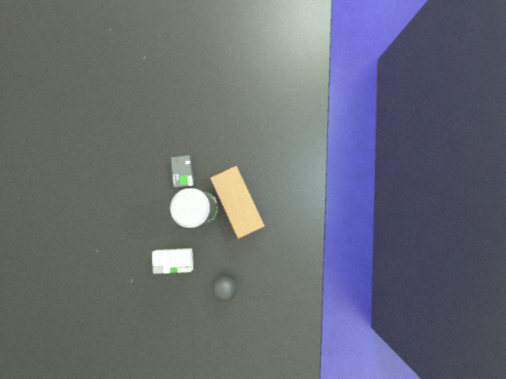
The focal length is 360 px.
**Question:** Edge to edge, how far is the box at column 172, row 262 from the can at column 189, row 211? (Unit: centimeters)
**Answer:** 4.5 centimetres

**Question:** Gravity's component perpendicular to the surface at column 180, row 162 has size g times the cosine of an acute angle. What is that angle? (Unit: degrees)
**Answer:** 0 degrees

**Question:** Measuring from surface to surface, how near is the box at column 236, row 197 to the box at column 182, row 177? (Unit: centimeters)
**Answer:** 3.3 centimetres

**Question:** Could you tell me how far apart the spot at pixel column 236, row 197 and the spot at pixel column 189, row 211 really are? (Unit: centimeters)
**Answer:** 11.6 centimetres

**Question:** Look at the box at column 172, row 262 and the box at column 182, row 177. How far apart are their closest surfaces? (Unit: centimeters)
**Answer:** 10.5 centimetres

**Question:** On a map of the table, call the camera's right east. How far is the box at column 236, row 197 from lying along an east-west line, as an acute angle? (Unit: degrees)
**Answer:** 65 degrees

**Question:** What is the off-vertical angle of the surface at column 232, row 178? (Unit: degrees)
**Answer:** 90 degrees

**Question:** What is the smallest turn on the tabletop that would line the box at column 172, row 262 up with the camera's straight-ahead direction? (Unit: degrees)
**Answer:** 87 degrees

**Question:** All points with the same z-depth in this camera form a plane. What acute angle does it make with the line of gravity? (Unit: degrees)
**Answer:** 87 degrees

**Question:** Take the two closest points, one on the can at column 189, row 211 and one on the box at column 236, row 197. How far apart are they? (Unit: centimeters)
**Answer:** 0.8 centimetres

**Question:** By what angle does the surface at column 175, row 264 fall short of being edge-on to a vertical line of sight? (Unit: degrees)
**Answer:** 90 degrees

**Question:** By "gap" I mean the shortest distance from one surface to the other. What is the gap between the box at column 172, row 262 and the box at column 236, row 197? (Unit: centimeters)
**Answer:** 8.1 centimetres

